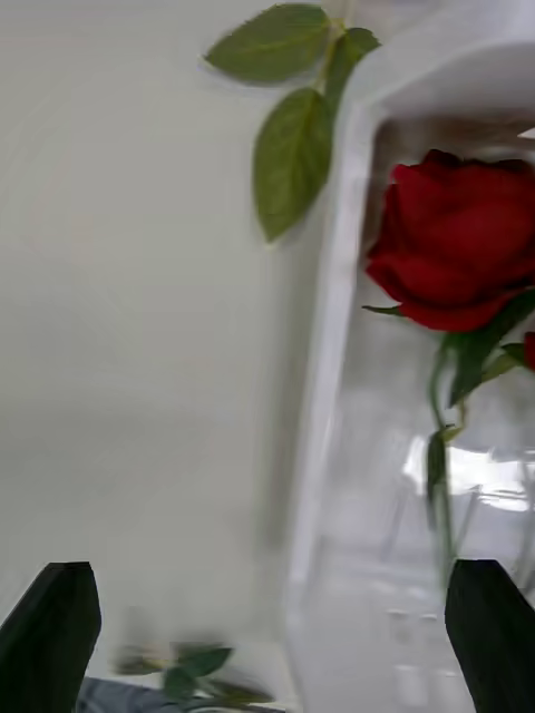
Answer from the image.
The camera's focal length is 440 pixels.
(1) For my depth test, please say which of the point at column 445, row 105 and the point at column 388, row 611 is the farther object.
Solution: the point at column 388, row 611
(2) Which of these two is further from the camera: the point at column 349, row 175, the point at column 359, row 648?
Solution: the point at column 359, row 648
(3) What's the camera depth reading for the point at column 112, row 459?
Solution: 32.1 cm
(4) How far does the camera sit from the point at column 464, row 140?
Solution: 21.8 cm
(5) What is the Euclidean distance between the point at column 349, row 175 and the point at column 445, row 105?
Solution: 5.9 cm
